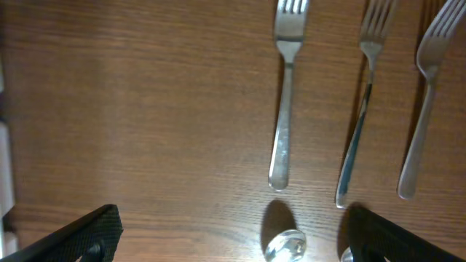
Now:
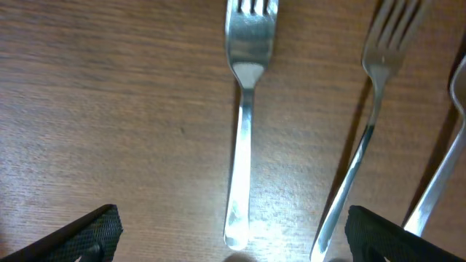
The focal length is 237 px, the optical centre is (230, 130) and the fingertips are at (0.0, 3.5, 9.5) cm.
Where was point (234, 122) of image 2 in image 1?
[278, 87]
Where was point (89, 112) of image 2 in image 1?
[180, 79]
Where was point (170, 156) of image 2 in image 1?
[232, 113]
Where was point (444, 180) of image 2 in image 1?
[423, 131]
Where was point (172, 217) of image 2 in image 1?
[231, 164]
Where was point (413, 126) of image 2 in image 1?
[397, 90]
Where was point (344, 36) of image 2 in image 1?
[346, 29]
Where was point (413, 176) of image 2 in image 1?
[402, 128]
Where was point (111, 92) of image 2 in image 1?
[197, 65]
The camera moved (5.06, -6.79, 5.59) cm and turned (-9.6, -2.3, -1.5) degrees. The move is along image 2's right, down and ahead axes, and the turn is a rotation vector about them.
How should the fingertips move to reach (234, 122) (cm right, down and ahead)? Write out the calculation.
Same point in image 1: (278, 87)
Lens distortion: small
Without the rotation = (278, 87) rotated by (9.6, 2.3, 1.5) degrees = (292, 45)
Disparity in y = 45 - 122 = -77 px
Pixels from centre = 45 - 130 = -85 px
Depth = (focal length * move down - pixels from centre * move ahead) / disparity = (237 * (-6.79) - (-85) * 5.59) / (-77) = (-1609.23 - (-475.15)) / (-77) = -1134.08 / (-77) = 14.7 cm
Right of the camera = (x - centre x) * depth / focal length = (234 - 230) * 14.7 / 237 = 0.2 cm
Down from the camera = (y - centre y) * depth / focal length = (122 - 130) * 14.7 / 237 = -0.5 cm
From the fingertips = (right, down, depth) - fingertips = (0.2, -0.5, 14.7) - (0.0, 3.5, 9.5) = (0.2, -4.0, 5.2) cm
Between the fingers? no
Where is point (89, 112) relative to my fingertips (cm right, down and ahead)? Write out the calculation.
Same point in image 1: (180, 79)
Lens distortion: small
Without the rotation = (180, 79) rotated by (9.6, 2.3, 1.5) degrees = (189, 35)
Disparity in x = 189 - 89 = 100 px
Pixels from centre = 189 - 230 = -41 px
Depth = (focal length * move right - pixels from centre * move ahead) / disparity = (237 * 5.06 - (-41) * 5.59) / 100 = (1199.22 - (-229.19)) / 100 = 1428.41 / 100 = 14.3 cm
Right of the camera = (x - centre x) * depth / focal length = (89 - 230) * 14.3 / 237 = -8.5 cm
Down from the camera = (y - centre y) * depth / focal length = (112 - 130) * 14.3 / 237 = -1.1 cm
From the fingertips = (right, down, depth) - fingertips = (-8.5, -1.1, 14.3) - (0.0, 3.5, 9.5) = (-8.5, -4.6, 4.8) cm
Between the fingers? no
